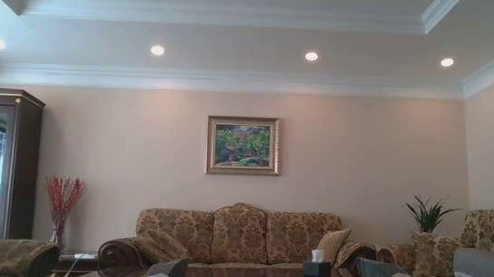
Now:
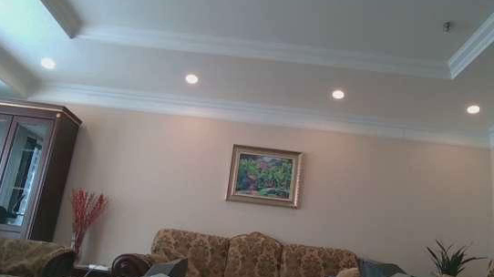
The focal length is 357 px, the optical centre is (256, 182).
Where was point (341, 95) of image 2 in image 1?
[315, 56]
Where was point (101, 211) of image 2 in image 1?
[79, 196]
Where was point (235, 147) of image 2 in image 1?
[210, 118]
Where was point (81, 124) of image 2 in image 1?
[44, 107]
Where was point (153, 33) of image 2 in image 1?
[110, 4]
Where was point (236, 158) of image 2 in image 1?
[212, 129]
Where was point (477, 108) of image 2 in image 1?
[450, 61]
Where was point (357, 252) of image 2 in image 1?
[340, 215]
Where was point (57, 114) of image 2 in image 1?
[17, 99]
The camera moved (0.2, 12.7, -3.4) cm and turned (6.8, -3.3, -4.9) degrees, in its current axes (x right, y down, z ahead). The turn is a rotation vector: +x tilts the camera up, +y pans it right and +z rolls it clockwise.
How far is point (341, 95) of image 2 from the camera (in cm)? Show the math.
Same point in image 1: (315, 56)
Lens distortion: small
With the camera's turn undone = (315, 56) rotated by (-6.8, 3.3, 4.9) degrees = (343, 107)
Shift in y = 107 - 95 = 12 px
Pixels from centre = 107 - 182 = -75 px
Depth = (focal length × move down - pixels from centre × move ahead) / shift = (357 × 12.7 - (-75) × (-3.4)) / 12 = (4533.9 - 255) / 12 = 4278.9 / 12 = 356.6 cm
